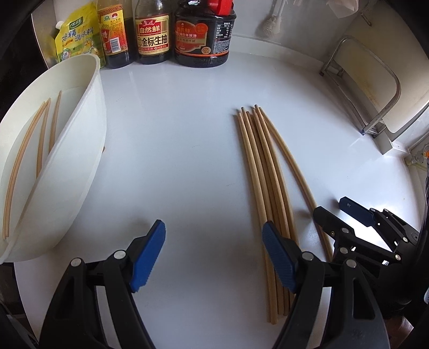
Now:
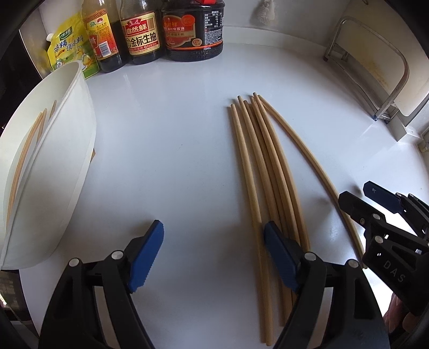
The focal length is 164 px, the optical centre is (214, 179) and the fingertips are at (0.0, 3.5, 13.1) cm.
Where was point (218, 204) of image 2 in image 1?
[219, 204]
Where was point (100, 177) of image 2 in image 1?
[109, 172]
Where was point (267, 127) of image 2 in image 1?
[266, 138]
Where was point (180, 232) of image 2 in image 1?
[182, 230]
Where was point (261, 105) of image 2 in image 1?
[262, 117]
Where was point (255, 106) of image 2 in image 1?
[256, 117]
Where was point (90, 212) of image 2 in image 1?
[98, 206]
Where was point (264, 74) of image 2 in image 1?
[265, 86]
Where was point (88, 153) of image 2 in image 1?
[100, 148]
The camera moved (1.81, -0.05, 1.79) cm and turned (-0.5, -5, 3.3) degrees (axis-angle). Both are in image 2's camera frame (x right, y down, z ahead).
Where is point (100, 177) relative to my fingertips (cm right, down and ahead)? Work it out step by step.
Match in image 1: (109, 172)
Lens distortion: too large to triangulate
Depth ≈ 13.5 cm
Right of the camera ≈ -11.3 cm
Down from the camera ≈ -0.3 cm
Offset = (right, down, depth) - fingertips = (-11.3, -0.3, 13.5) - (0.0, 3.5, 13.1) = (-11.3, -3.8, 0.4) cm
Between the fingers? no
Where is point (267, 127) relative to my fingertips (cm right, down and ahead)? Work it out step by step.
Match in image 1: (266, 138)
Lens distortion: too large to triangulate
Depth ≈ 15.0 cm
Right of the camera ≈ 5.2 cm
Down from the camera ≈ -5.2 cm
Offset = (right, down, depth) - fingertips = (5.2, -5.2, 15.0) - (0.0, 3.5, 13.1) = (5.2, -8.7, 1.9) cm
Between the fingers? no
